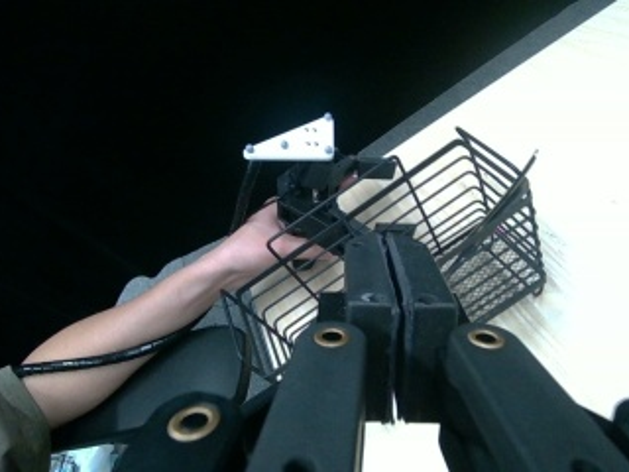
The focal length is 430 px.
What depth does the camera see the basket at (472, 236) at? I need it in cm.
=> 25.6
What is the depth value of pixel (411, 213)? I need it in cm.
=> 45.7
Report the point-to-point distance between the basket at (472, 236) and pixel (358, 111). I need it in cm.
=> 110.1
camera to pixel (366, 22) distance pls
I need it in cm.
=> 109.4
